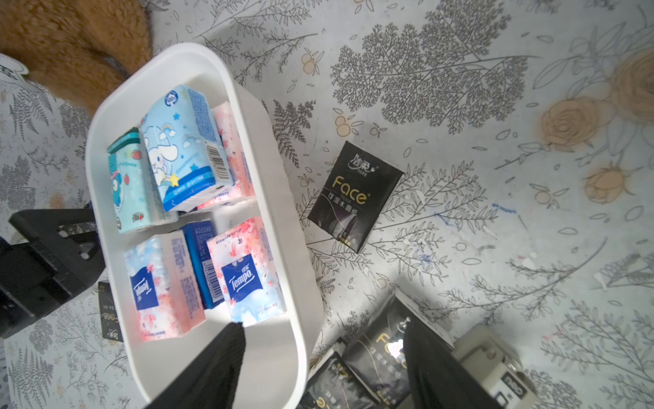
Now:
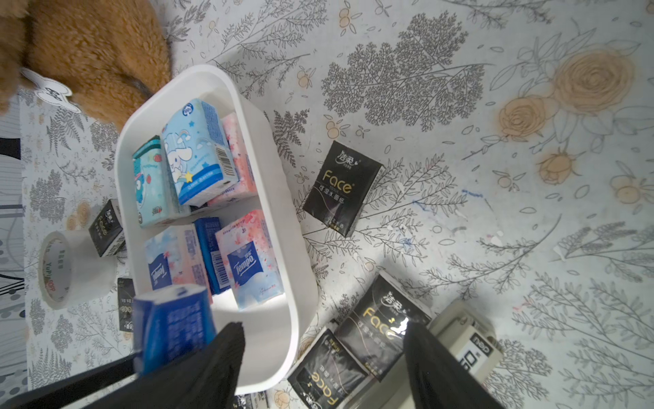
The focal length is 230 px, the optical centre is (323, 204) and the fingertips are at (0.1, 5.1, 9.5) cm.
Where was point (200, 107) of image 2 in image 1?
[186, 96]
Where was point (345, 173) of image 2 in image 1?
[359, 180]
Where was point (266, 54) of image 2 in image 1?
[264, 31]
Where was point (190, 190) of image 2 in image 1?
[177, 195]
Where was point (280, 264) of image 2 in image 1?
[282, 278]
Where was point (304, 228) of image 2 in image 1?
[308, 237]
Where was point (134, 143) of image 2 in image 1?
[109, 135]
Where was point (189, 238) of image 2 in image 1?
[176, 248]
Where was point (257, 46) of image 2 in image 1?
[253, 21]
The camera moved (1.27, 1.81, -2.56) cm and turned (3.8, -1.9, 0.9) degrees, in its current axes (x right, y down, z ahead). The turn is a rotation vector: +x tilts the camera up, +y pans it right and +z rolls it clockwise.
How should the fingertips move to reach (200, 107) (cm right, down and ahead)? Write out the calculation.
In image 1: (186, 96)
Lens distortion: small, but non-square pixels can throw off triangulation
Depth by eye ≈ 19.6 cm
Right of the camera ≈ -10.5 cm
Down from the camera ≈ -7.7 cm
Offset = (right, down, depth) - fingertips = (-10.5, -7.7, 19.6) - (0.1, 5.1, 9.5) = (-10.6, -12.8, 10.1) cm
Between the fingers? no
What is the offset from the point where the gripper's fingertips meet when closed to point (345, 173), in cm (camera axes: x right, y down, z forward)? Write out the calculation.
In image 1: (359, 180)
Lens distortion: small
Corrected for the turn = (359, 180) rotated by (-3.8, 1.9, -0.9) degrees = (366, 195)
Parallax in y = 195 - 173 = 22 px
Pixels from centre = 195 - 204 = -9 px
Depth = (focal length · move down - pixels from centre · move ahead) / parallax = (230 · 1.81 - (-9) · (-2.56)) / 22 = (416.3 - 23.04) / 22 = 393.26 / 22 = 17.9 cm
Right of the camera = (x - centre x) · depth / focal length = (345 - 323) · 17.9 / 230 = 1.7 cm
Down from the camera = (y - centre y) · depth / focal length = (173 - 204) · 17.9 / 230 = -2.4 cm
Offset = (right, down, depth) - fingertips = (1.7, -2.4, 17.9) - (0.1, 5.1, 9.5) = (1.6, -7.5, 8.4) cm
Between the fingers? no
